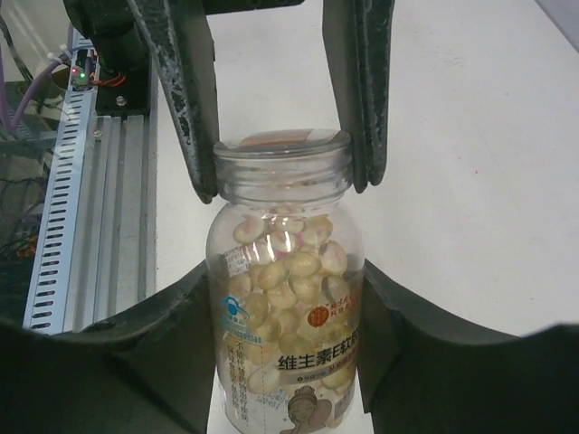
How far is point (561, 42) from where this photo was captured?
0.612 m

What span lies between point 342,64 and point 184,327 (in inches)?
3.27

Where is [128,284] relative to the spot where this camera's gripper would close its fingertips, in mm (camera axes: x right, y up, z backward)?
(-170, -50, -219)

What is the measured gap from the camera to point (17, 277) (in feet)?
1.202

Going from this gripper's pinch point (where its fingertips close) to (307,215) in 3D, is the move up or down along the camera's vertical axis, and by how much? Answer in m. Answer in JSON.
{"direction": "up", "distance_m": 0.019}

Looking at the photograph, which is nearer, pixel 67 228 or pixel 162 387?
pixel 162 387

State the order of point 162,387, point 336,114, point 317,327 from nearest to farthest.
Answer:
point 162,387
point 317,327
point 336,114

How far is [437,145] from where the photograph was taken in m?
0.481

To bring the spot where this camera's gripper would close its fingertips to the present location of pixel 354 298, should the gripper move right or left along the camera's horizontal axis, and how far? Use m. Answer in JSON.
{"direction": "right", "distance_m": 0.020}

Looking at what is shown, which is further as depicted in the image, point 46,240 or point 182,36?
point 46,240

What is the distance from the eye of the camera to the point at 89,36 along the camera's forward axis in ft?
1.462

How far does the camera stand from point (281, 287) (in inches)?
3.65

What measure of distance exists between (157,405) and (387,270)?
0.346 m

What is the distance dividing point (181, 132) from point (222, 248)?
33 millimetres

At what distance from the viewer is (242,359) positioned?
0.330ft

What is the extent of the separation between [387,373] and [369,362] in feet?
0.065

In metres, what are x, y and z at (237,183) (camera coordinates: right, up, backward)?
(-0.014, 0.009, -0.092)

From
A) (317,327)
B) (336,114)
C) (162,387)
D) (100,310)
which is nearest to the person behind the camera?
(162,387)

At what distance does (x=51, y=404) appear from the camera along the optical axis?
0.146 feet

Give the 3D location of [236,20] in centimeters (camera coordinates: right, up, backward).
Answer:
(-9.2, 33.6, -58.9)

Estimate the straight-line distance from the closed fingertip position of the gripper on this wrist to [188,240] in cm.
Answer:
26.9

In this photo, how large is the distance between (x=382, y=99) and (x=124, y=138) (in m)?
0.455

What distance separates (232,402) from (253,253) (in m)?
0.053

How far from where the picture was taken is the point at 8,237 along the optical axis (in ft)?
1.276

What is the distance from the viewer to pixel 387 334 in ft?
0.289

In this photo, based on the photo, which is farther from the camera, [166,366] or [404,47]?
[404,47]

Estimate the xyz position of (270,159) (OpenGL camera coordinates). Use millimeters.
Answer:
(-5, 15, -86)
